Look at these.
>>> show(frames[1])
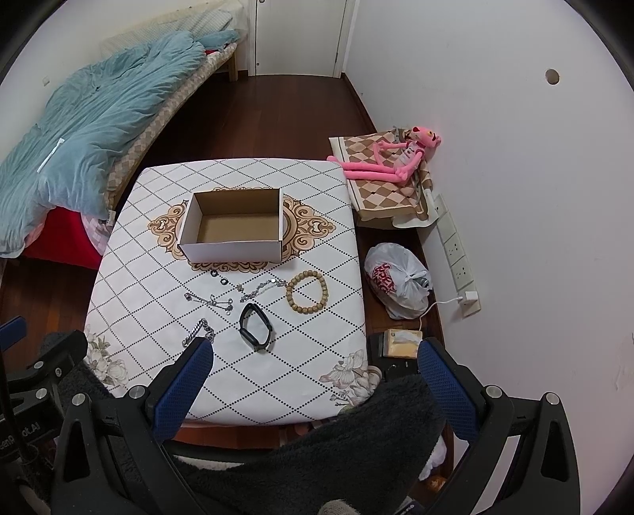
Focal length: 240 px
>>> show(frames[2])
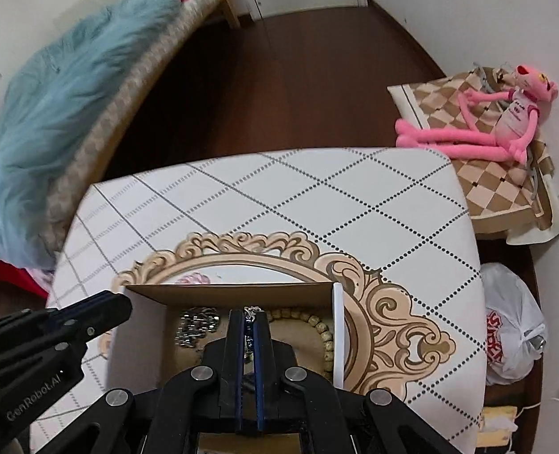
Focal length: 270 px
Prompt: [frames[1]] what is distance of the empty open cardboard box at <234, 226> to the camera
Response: Around 469 millimeters.

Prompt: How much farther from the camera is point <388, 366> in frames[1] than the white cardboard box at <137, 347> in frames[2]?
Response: 560 millimeters.

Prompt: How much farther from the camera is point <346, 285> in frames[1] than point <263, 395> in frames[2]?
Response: 370 millimeters.

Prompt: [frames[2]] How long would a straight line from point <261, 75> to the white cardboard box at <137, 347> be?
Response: Around 1340 millimeters.

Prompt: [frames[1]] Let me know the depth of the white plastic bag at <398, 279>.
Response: Around 748 millimeters.

